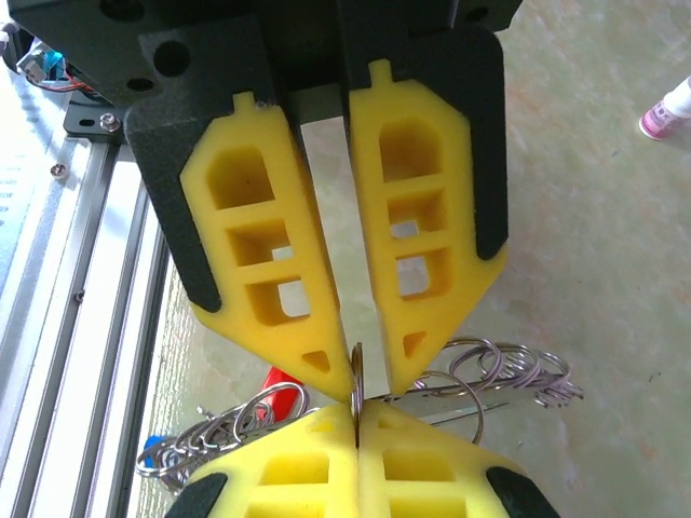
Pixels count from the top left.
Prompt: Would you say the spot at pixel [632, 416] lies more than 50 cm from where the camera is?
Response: no

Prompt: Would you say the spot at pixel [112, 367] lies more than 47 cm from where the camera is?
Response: no

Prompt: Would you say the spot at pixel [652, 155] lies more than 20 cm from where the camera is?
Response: yes

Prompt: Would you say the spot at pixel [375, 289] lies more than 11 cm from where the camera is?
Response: no

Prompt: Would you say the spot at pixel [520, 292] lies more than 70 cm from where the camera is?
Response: no

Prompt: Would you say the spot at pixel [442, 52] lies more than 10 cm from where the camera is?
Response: no

